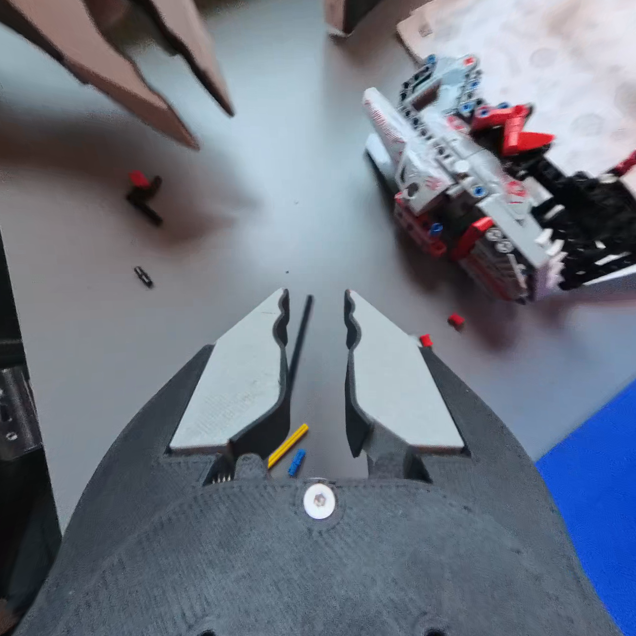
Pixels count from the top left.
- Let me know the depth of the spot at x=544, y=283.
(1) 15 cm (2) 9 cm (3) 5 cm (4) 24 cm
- (1)
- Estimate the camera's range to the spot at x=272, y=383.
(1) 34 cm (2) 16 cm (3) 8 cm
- (3)
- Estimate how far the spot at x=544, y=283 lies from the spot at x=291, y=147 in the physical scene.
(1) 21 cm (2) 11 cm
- (1)
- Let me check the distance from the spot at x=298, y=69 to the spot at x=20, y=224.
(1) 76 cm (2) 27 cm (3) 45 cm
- (2)
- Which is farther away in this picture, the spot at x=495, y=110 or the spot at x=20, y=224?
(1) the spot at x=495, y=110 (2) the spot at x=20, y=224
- (2)
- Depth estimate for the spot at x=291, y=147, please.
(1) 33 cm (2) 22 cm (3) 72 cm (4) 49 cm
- (2)
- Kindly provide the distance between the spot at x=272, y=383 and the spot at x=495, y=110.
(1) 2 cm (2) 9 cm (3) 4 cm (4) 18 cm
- (4)
